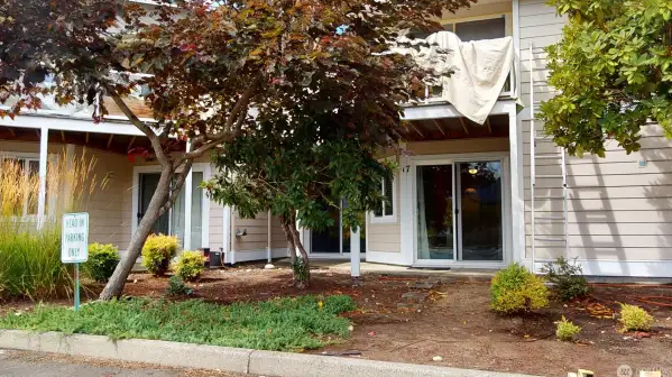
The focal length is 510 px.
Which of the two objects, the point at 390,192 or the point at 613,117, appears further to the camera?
the point at 390,192

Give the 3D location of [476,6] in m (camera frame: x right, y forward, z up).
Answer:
(2.71, 9.87, 3.52)

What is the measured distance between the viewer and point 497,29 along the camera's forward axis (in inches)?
403

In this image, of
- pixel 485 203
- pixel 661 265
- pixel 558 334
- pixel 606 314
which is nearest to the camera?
pixel 558 334

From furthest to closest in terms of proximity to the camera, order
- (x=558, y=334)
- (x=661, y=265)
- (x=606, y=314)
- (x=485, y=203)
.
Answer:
(x=485, y=203), (x=661, y=265), (x=606, y=314), (x=558, y=334)

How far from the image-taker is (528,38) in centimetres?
935

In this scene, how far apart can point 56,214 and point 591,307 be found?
705 cm

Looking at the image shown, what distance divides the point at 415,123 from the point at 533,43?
256 centimetres

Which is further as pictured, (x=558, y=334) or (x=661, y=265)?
(x=661, y=265)

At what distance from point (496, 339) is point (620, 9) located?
3.72 metres

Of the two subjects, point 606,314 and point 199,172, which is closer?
point 606,314

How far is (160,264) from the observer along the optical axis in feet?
30.7

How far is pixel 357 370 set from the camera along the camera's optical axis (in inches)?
156

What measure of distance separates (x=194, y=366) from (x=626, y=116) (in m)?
4.93

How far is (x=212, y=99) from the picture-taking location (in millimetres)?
7573

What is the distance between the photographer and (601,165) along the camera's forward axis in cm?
861

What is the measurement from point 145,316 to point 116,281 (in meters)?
1.41

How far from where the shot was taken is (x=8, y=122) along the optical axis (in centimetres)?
985

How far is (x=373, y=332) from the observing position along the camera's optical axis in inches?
207

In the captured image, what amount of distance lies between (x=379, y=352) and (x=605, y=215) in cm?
589

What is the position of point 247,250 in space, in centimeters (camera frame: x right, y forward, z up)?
(-211, 1211, -148)

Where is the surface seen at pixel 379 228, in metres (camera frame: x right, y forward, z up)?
(0.97, 11.34, -0.89)

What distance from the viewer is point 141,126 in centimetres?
677
